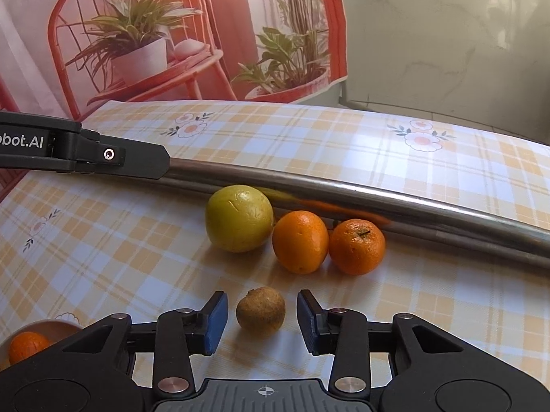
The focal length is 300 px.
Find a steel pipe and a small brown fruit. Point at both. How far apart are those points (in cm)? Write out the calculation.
Steel pipe: pixel (416, 202), depth ≈ 17.7 cm
Small brown fruit: pixel (261, 310), depth ≈ 16.1 cm
Gap across the image ≈ 11.8 cm
Depth gap = 17.7 - 16.1 = 1.6 cm
Total distance = sqrt(gap across the image^2 + depth gap^2) = sqrt(11.8^2 + 1.6^2) = 11.9 cm
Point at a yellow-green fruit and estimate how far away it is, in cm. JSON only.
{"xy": [238, 218], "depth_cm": 19.1}
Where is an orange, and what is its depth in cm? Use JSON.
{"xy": [26, 347], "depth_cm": 15.0}
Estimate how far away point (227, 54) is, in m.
0.738
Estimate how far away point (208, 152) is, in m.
0.312
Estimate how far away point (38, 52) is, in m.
0.439
